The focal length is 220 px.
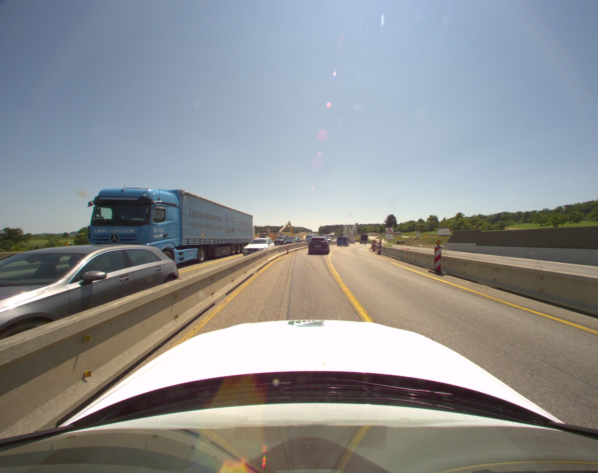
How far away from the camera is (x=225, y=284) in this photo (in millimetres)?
6097

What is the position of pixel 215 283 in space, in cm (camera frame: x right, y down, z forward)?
(-213, 116, 546)

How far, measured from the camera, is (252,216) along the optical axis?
2523 cm

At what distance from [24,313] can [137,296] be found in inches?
43.3

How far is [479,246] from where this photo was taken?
158 feet

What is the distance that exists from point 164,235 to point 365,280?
8.89 m

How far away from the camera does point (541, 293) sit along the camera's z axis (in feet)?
18.7

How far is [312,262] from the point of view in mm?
13320

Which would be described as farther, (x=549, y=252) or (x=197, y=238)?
(x=549, y=252)

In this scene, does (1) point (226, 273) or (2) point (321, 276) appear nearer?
(1) point (226, 273)

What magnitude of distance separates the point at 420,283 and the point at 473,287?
1520 millimetres

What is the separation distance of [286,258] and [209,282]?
11223 mm

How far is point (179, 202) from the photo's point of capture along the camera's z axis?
11.3 meters

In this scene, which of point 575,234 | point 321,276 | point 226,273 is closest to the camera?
point 226,273

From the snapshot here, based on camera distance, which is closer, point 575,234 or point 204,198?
point 204,198

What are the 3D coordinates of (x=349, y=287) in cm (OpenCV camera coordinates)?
(137, 154, 664)

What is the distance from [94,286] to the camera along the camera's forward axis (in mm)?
3325

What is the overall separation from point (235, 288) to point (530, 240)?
5081cm

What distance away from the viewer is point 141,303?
281 centimetres

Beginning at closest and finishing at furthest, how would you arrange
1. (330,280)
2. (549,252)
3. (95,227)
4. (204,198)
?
(330,280), (95,227), (204,198), (549,252)

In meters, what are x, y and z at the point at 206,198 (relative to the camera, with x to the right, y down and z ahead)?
(-6.21, -2.30, 14.41)

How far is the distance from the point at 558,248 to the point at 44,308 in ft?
168

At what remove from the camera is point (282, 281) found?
767 cm
